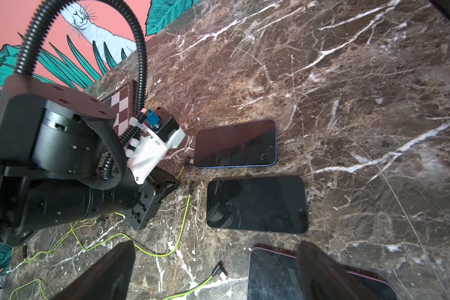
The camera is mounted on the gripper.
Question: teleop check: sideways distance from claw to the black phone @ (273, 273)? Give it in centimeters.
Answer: right by 7.6

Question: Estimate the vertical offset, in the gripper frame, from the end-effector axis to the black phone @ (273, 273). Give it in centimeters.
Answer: down by 13.7

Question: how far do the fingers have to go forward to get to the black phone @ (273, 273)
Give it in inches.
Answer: 2.7

